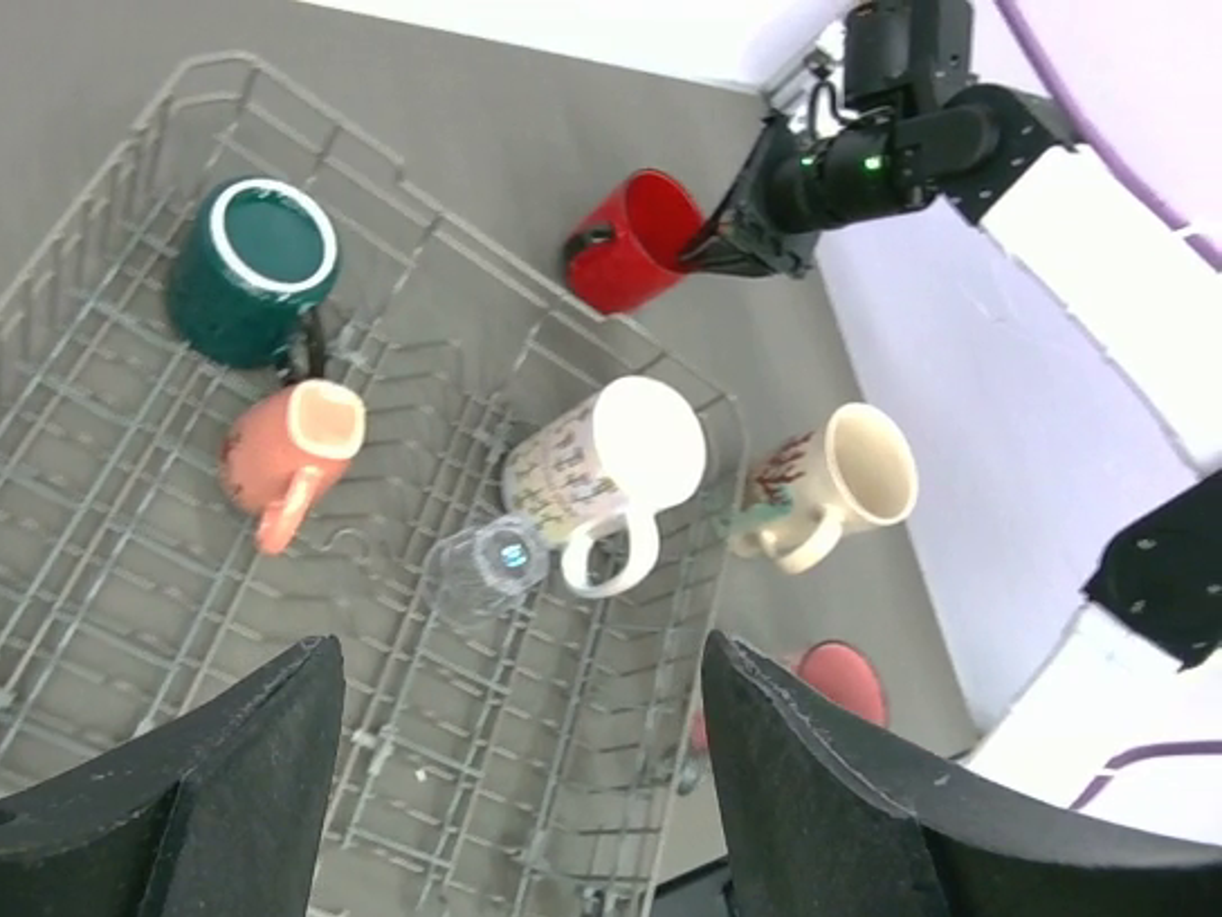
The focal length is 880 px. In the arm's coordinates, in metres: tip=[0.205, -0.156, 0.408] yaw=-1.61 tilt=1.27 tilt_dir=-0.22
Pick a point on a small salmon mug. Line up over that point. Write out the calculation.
Small salmon mug: at (290, 448)
Going straight down, the gripper lands at: (168, 792)
Offset right in the image: about 0.027 m
Offset up in the image: about 0.172 m
Image right, in the arm's axes = (cos(yaw), sin(yaw)) = (cos(-1.61), sin(-1.61)) = (-0.039, -0.999)
Image up, in the arm's axes = (-sin(yaw), cos(yaw)) = (0.999, -0.039)
Move = offset right * image right + offset up * image up = 0.027 * (-0.039, -0.999) + 0.172 * (0.999, -0.039) = (0.171, -0.034) m
Goal = tip + move = (0.205, -0.156) + (0.171, -0.034) = (0.376, -0.190) m
Distance to move = sqrt(0.171^2 + (-0.034)^2) = 0.174 m
Lined up already (within 0.02 m)? 0.174 >= 0.02, so no
